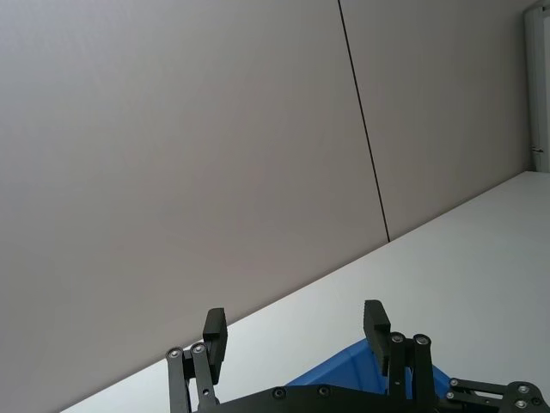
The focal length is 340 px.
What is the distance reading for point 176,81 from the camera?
48.4cm

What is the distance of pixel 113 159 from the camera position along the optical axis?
470 millimetres

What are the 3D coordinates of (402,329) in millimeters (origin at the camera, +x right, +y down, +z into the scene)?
(172, 176, 460)

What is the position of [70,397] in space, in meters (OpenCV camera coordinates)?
(-0.305, 0.292, 0.498)

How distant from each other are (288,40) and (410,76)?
10.09 inches

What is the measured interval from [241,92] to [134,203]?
23.1 centimetres

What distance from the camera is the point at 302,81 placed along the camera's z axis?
559 mm

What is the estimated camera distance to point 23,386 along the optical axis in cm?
47.2

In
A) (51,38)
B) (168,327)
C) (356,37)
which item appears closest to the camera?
(51,38)

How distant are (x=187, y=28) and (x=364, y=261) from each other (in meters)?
0.49

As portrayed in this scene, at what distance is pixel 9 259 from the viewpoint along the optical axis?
1.445 ft

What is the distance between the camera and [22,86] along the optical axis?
41.6 cm

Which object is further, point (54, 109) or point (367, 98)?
point (367, 98)

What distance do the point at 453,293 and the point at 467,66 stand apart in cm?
47.2

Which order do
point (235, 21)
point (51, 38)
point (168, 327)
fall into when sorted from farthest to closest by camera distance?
point (168, 327), point (235, 21), point (51, 38)

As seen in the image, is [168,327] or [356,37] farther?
[356,37]

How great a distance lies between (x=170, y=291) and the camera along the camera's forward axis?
0.53 meters

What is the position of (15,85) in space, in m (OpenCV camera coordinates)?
(-0.321, -0.142, 0.413)

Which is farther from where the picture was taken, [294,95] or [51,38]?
[294,95]

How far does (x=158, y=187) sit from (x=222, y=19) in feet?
0.86

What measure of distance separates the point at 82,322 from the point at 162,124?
31.1 centimetres

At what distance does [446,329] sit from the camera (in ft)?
1.44

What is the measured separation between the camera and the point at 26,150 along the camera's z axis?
42.8 centimetres
